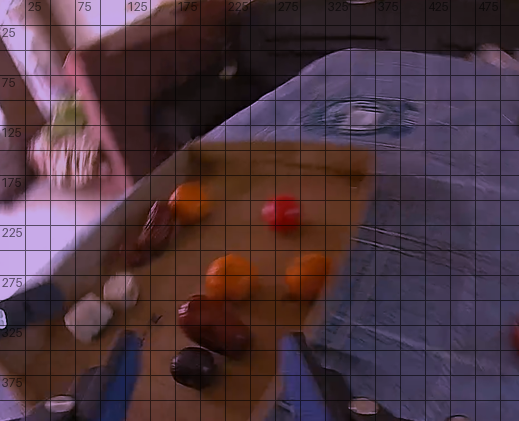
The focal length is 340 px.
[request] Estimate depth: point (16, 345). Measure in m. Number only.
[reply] 0.207
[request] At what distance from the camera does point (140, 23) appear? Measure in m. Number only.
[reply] 1.348
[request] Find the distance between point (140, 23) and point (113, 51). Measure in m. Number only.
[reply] 0.209
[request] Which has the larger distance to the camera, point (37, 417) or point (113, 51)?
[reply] point (113, 51)
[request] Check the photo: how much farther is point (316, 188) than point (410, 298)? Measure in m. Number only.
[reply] 0.105
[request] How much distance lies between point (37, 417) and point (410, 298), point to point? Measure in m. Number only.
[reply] 0.215
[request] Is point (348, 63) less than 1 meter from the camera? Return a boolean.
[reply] true
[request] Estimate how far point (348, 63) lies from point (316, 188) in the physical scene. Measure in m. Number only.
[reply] 0.398
